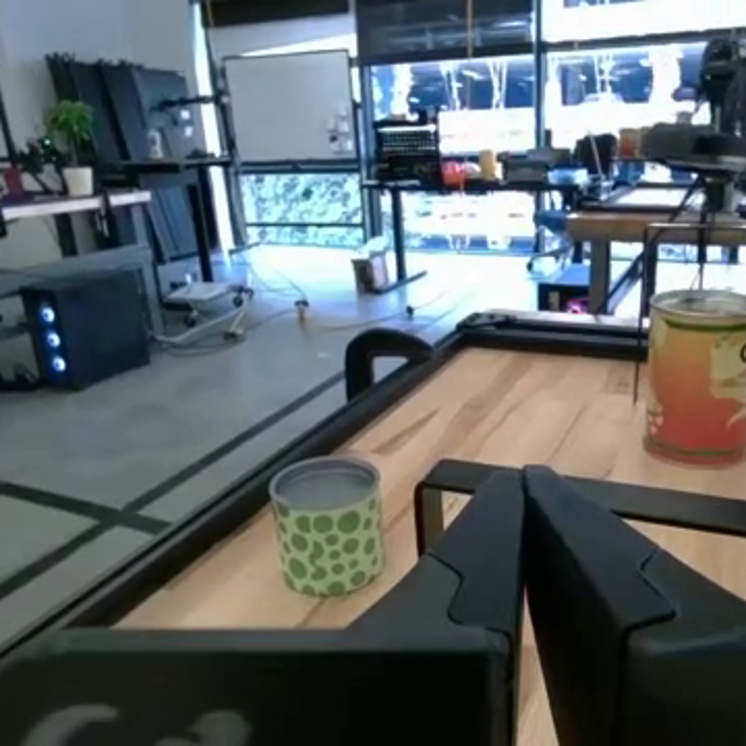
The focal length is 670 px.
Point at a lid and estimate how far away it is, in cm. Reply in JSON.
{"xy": [328, 483], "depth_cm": 39.9}
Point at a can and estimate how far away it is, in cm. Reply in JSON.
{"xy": [705, 332], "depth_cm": 40.2}
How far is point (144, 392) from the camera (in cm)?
291.3
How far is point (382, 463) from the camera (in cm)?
53.7
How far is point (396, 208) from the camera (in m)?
4.475
